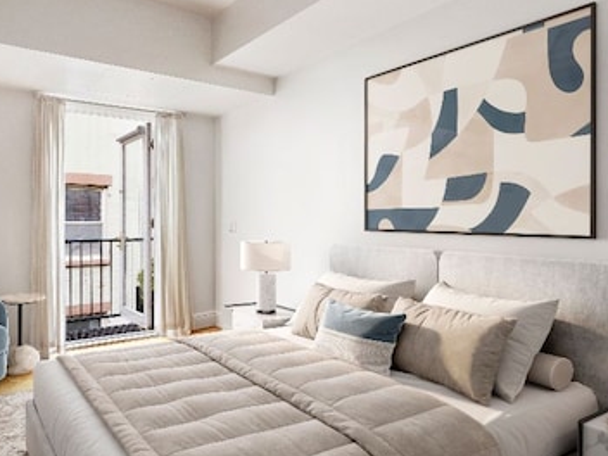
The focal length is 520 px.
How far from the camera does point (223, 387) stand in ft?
7.42

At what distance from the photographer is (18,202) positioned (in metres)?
4.84

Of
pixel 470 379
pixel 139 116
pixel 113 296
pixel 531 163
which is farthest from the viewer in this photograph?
pixel 113 296

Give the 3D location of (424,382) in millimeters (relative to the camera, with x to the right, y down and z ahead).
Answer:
(571, 734, 2474)

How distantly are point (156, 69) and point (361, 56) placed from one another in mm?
1632

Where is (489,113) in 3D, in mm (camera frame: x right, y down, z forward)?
(1053, -651, 2942)

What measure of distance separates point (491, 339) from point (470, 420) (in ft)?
1.49

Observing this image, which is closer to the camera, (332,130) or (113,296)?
(332,130)

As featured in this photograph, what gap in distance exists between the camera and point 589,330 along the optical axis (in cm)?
247

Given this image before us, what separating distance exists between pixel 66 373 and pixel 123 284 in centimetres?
446

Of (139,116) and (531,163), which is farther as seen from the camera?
(139,116)

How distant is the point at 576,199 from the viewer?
258 centimetres

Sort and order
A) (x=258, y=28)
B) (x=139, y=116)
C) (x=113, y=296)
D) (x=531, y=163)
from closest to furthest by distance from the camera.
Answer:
(x=531, y=163), (x=258, y=28), (x=139, y=116), (x=113, y=296)

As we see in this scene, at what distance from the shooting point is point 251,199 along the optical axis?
5329mm

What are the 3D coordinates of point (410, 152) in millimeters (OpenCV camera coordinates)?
(703, -497, 3436)

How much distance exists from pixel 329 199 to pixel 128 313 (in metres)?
3.68

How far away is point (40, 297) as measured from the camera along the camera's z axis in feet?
14.8

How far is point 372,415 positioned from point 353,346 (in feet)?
2.24

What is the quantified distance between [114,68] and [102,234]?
13.4ft

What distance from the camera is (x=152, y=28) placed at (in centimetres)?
412

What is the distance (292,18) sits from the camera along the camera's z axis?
348 cm

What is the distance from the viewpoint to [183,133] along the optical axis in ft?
18.9

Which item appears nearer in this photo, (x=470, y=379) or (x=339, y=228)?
(x=470, y=379)
